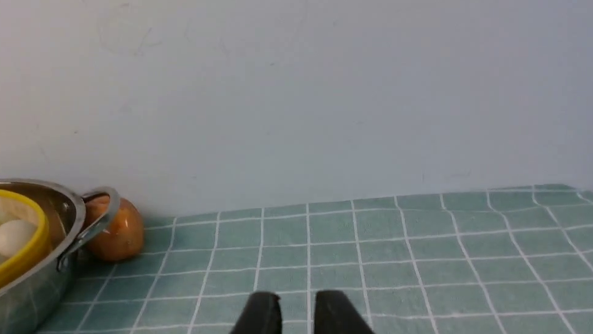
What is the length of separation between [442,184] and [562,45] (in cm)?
16.6

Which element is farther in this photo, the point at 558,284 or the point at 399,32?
the point at 399,32

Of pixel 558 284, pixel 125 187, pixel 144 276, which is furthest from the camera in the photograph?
pixel 125 187

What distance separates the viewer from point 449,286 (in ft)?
1.414

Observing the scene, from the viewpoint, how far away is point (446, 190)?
1.888ft

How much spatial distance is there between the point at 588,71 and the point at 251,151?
32.3 centimetres

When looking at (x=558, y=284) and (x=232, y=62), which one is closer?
(x=558, y=284)

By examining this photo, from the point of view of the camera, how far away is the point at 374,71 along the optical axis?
1.729ft

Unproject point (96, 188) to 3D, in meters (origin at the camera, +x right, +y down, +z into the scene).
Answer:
(-0.201, 0.021, 0.550)

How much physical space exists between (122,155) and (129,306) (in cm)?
17.8

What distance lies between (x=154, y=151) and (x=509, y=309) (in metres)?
0.365

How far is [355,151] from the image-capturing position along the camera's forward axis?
56.2cm

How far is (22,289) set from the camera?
388 millimetres

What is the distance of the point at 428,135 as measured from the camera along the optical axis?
0.551 metres

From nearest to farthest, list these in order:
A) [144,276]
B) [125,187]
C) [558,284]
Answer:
[558,284], [144,276], [125,187]

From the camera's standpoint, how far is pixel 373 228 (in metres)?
0.540

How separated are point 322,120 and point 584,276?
0.862ft

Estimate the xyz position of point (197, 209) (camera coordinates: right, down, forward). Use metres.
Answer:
(-0.109, 0.046, 0.600)

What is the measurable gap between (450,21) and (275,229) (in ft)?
0.837

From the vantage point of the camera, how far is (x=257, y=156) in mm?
571

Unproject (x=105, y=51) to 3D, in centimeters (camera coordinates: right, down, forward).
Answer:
(-18.2, -11.0, 52.8)

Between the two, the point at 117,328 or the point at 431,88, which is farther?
the point at 431,88

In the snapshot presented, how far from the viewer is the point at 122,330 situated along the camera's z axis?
431mm
